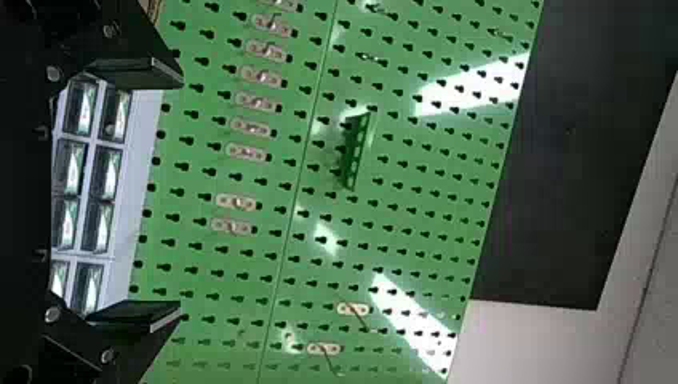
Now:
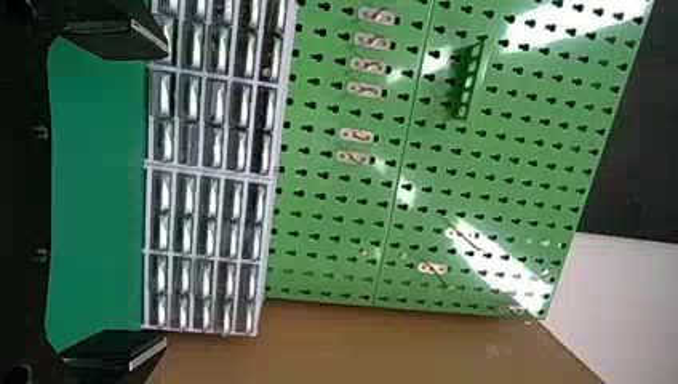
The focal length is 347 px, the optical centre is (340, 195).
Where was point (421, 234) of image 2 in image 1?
[310, 311]
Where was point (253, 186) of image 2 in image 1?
[83, 267]
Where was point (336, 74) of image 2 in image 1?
[214, 134]
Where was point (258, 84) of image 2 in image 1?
[96, 143]
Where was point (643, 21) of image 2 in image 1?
[514, 107]
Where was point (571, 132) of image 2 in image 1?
[460, 203]
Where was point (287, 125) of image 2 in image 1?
[151, 188]
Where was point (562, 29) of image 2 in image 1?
[446, 107]
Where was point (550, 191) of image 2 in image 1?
[443, 262]
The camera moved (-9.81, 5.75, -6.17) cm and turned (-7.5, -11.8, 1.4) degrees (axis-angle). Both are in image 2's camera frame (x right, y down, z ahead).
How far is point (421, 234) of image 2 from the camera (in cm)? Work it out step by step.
Same point in image 1: (310, 311)
Lens distortion: small
With the camera's turn undone = (310, 311) rotated by (7.5, 11.8, -1.4) degrees = (384, 262)
Shift in x = 384 - 421 = -37 px
Pixels from centre = 384 - 340 = 44 px
Depth = (focal length * move right - pixels from centre * move ahead) / shift = (347 * (-9.81) - 44 * (-6.17)) / (-37) = (-3404.07 - (-271.48)) / (-37) = -3132.59 / (-37) = 84.7 cm
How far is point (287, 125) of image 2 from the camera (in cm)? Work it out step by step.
Same point in image 1: (151, 188)
Lens distortion: small
With the camera's turn undone = (151, 188) rotated by (7.5, 11.8, -1.4) degrees = (233, 148)
Shift in x = 233 - 287 = -54 px
Pixels from centre = 233 - 340 = -107 px
Depth = (focal length * move right - pixels from centre * move ahead) / shift = (347 * (-9.81) - (-107) * (-6.17)) / (-54) = (-3404.07 - 660.19) / (-54) = -4064.26 / (-54) = 75.3 cm
